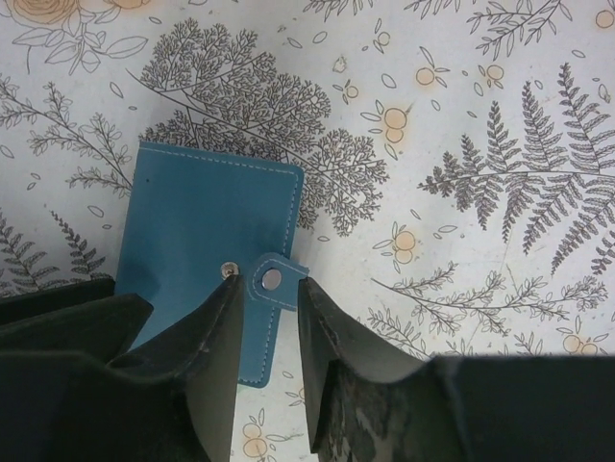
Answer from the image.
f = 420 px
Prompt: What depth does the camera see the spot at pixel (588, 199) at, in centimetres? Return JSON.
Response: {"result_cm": 21.8}

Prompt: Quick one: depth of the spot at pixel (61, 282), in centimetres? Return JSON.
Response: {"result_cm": 19.9}

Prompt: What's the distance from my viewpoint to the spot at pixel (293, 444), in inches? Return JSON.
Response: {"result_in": 8.6}

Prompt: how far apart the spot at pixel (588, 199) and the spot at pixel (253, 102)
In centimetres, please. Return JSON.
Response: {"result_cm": 17.3}

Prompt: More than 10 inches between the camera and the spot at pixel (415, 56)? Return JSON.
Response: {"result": false}

